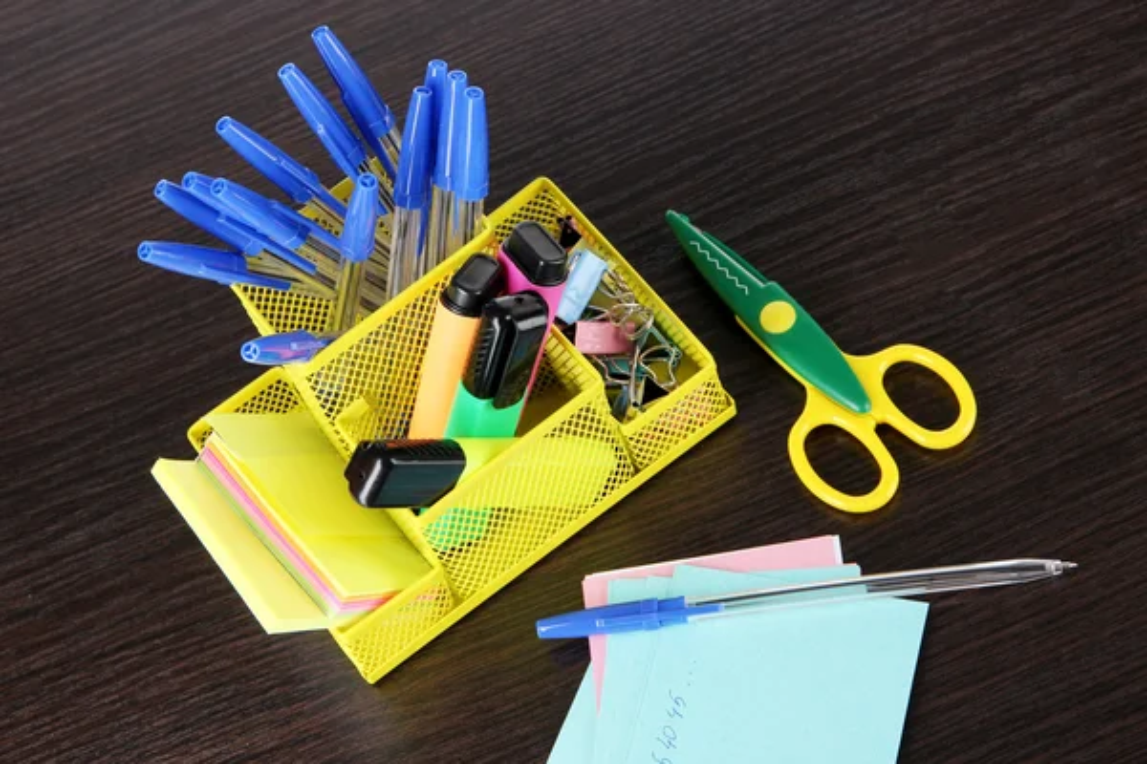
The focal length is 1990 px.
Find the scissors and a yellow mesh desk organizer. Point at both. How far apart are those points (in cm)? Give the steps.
Scissors: at (826, 371), depth ≈ 61.2 cm
Yellow mesh desk organizer: at (519, 476), depth ≈ 57.4 cm
Gap in the image plane ≈ 9.8 cm
Depth gap = 61.2 - 57.4 = 3.8 cm
Straight-line distance = √(gap in the image plane² + depth gap²) = √(9.8² + 3.8²) = 10.5 cm
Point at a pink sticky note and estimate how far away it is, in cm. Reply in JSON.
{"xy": [715, 562], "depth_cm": 59.4}
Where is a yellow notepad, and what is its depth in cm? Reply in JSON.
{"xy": [318, 503], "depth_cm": 56.3}
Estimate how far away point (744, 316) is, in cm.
62.5
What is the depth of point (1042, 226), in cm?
64.2
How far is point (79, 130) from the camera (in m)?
0.69
